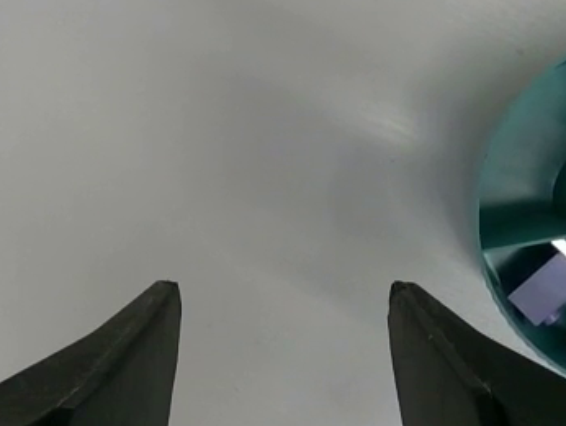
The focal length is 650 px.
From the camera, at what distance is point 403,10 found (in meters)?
0.343

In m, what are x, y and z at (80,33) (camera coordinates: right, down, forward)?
(-0.120, -0.107, 0.383)

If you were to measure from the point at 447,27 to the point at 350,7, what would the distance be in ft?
0.174

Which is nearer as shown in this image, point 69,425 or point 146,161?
point 69,425

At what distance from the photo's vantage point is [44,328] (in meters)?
0.411

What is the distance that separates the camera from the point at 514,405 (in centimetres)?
7.8

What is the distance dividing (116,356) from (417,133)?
0.910 ft

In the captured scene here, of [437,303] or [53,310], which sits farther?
[53,310]

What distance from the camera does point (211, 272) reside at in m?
0.384

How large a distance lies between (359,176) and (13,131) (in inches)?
8.47

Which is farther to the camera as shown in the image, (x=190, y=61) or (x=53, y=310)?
(x=53, y=310)

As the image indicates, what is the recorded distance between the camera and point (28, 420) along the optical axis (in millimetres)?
73

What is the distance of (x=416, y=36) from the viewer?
343 millimetres

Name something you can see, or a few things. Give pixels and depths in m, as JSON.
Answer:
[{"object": "teal dish", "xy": [499, 176], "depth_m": 0.321}]

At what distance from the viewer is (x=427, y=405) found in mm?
111

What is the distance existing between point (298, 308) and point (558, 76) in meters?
0.187

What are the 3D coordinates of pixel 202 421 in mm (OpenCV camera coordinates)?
(-50, 128, 397)

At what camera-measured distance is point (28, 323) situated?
1.356ft
